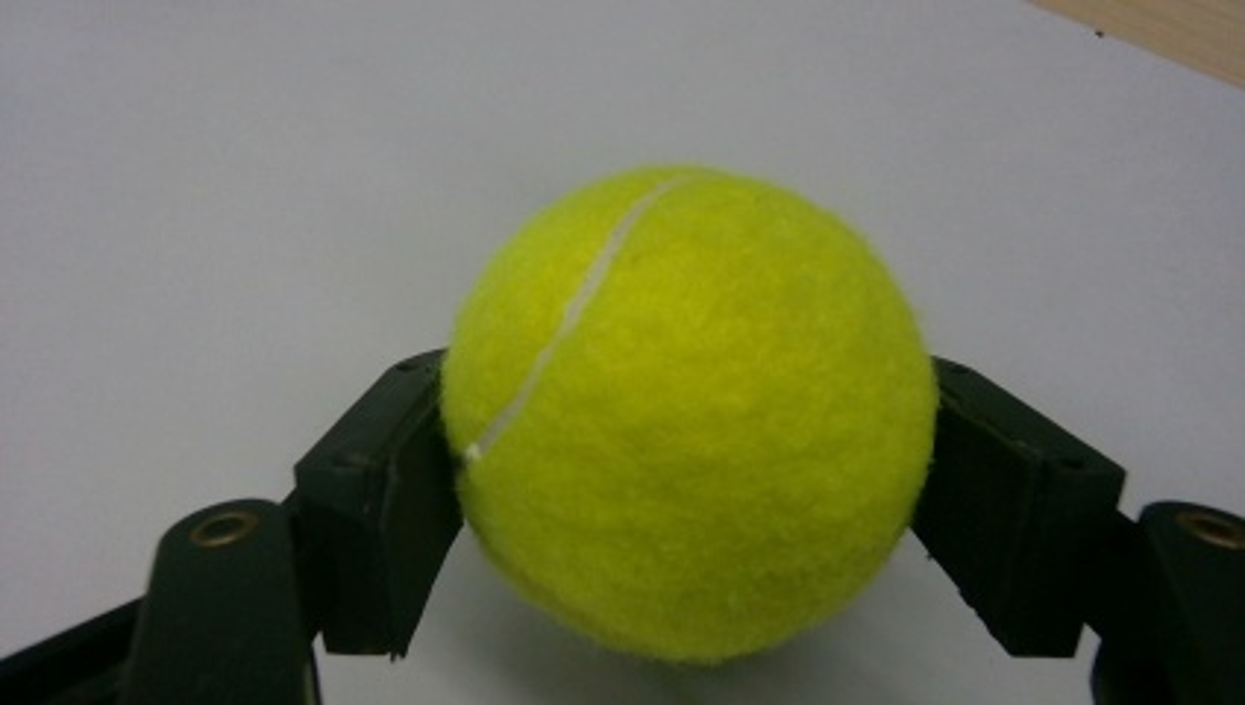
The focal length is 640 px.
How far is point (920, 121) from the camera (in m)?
0.176
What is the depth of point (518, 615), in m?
0.120
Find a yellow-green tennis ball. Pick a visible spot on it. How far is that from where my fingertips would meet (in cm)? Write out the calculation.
Where the fingertips would meet: pixel (672, 388), depth: about 11.2 cm
Yellow-green tennis ball: pixel (688, 403), depth: about 6.4 cm
Ahead = object depth - fingertip depth = 6.4 - 11.2 = -4.8 cm
Right of the fingertips: about -0.2 cm
Down from the fingertips: about -0.1 cm
Distance = sqrt(ahead^2 + right^2 + down^2) = sqrt((-4.8)^2 + (-0.2)^2 + (-0.1)^2) = 4.8 cm
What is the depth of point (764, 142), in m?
0.171
